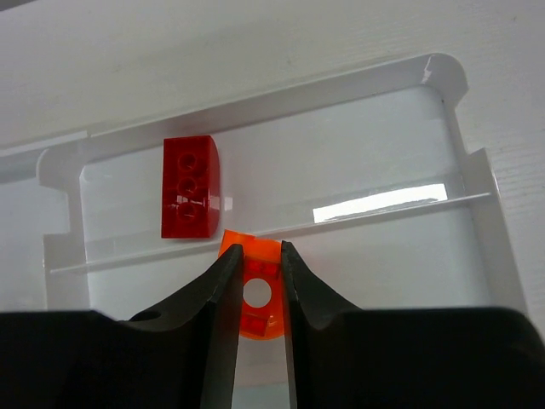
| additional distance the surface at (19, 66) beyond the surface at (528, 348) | 246 mm |
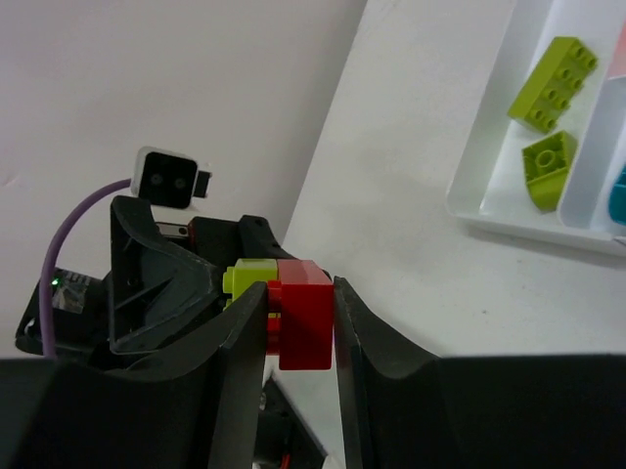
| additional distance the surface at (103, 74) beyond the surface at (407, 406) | 580 mm |
